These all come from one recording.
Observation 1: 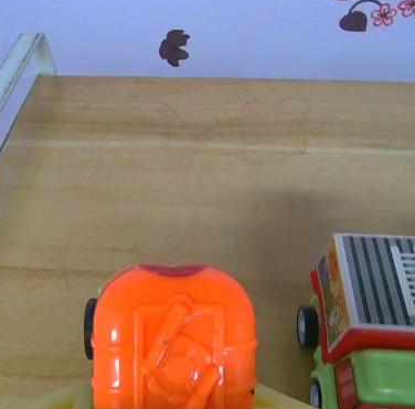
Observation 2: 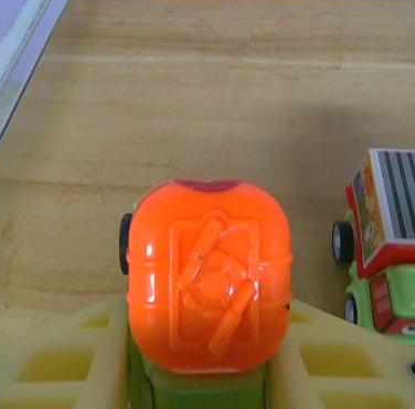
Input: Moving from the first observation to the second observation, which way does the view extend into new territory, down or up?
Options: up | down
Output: down
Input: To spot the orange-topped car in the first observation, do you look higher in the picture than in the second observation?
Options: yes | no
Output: no
